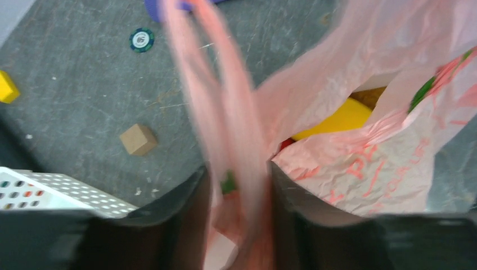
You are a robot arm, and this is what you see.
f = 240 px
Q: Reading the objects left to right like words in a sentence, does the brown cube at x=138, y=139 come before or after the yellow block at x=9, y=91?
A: after
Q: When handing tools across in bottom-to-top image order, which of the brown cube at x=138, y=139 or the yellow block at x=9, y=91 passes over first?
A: the brown cube
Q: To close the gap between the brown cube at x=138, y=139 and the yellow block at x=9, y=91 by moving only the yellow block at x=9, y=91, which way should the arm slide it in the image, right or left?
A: right
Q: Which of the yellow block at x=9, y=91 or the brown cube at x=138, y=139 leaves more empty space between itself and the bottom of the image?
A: the yellow block
